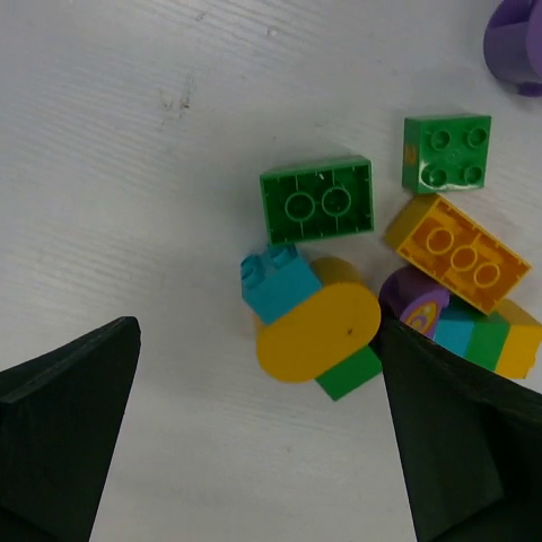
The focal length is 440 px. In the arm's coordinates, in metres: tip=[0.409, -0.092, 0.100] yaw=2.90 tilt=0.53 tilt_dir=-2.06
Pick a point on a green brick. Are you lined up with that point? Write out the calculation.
Green brick: at (321, 200)
Spot straight below the gripper: (244, 273)
Gap right in the image: about 0.033 m
Gap up in the image: about 0.033 m
Image right, in the arm's axes = (cos(yaw), sin(yaw)) = (cos(2.90), sin(2.90)) = (-0.971, 0.239)
Image up, in the arm's axes = (-sin(yaw), cos(yaw)) = (-0.239, -0.971)
Move = gap right * image right + gap up * image up = 0.033 * (-0.971, 0.239) + 0.033 * (-0.239, -0.971) = (-0.040, -0.024) m
New position = tip + move = (0.409, -0.092) + (-0.040, -0.024) = (0.369, -0.116) m
Length of the move = sqrt((-0.040)^2 + (-0.024)^2) = 0.047 m
Lined up (within 0.02 m)? 0.047 >= 0.02, so no
